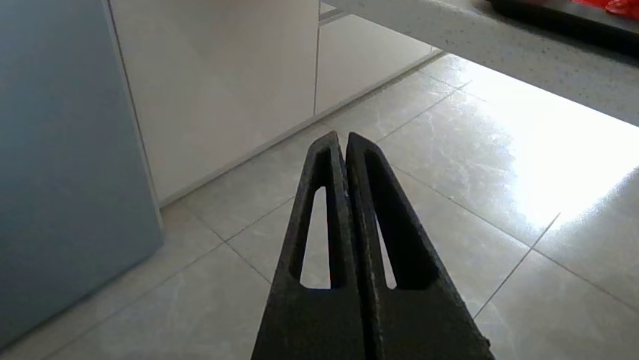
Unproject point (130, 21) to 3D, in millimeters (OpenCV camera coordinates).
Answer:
(-364, -303, 864)

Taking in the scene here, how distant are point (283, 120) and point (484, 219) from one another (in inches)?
25.40

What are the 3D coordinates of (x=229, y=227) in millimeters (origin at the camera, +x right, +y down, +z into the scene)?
(-240, 124, 1226)

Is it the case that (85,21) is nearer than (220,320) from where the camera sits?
Yes

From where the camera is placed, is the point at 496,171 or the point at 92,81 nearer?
the point at 92,81

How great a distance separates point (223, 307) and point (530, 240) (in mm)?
843

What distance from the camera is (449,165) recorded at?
4.890ft

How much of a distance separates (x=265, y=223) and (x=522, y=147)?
0.932 meters

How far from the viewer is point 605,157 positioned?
1594mm

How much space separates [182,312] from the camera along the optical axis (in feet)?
3.418

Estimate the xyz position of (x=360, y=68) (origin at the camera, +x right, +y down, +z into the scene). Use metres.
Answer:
(0.135, -0.374, 1.548)

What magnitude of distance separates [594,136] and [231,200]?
4.306 feet

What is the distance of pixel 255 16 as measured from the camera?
3.586 feet

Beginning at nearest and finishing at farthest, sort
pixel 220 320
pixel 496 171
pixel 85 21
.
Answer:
pixel 85 21, pixel 220 320, pixel 496 171

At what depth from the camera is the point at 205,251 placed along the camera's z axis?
116.7cm

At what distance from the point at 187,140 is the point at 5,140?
443mm

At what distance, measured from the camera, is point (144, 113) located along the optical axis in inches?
39.37

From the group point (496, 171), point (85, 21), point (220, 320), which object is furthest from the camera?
point (496, 171)

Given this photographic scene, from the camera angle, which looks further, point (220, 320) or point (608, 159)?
point (608, 159)

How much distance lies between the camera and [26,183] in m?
0.800

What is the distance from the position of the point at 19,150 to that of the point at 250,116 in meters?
0.606

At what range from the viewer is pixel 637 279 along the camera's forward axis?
1238mm

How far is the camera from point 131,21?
86.6 centimetres
